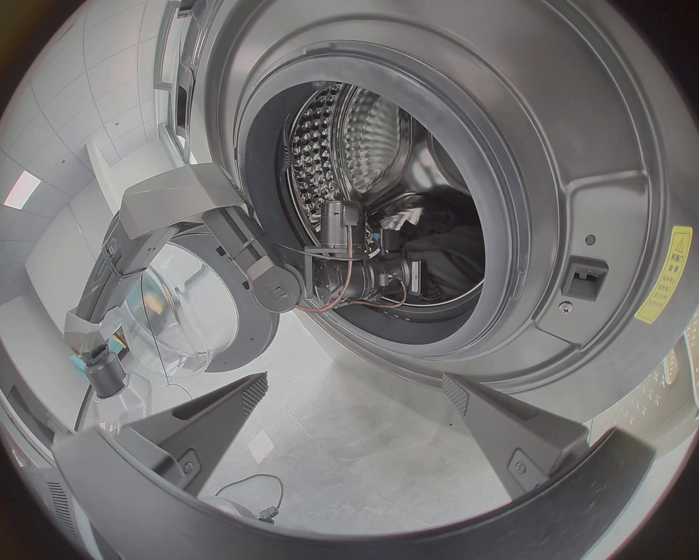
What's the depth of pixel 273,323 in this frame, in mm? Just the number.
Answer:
372
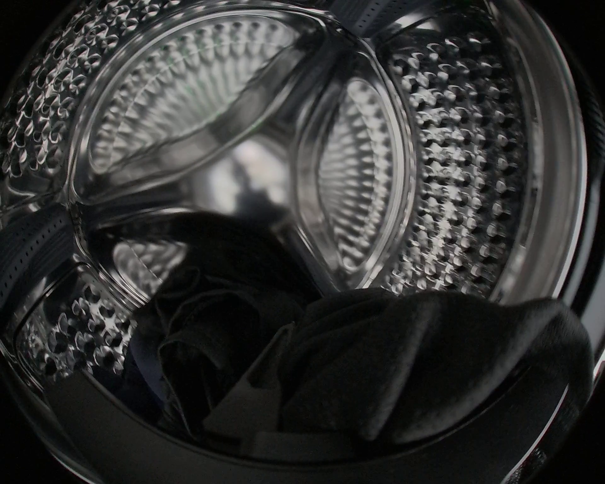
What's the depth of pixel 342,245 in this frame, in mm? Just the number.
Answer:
235
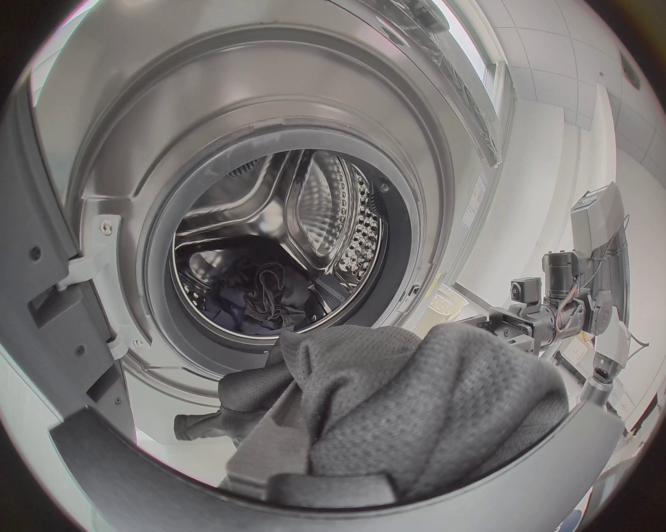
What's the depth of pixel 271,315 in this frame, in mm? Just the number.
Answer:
310
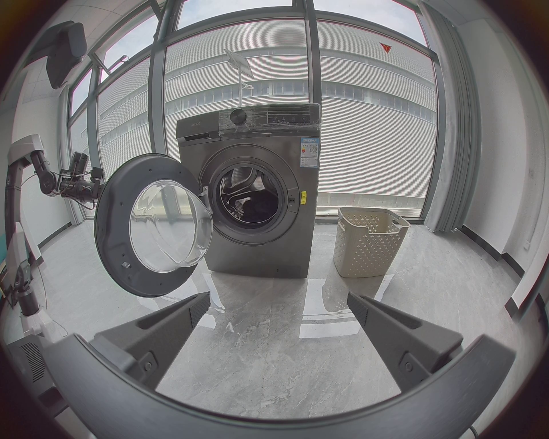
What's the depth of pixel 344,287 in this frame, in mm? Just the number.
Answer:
724
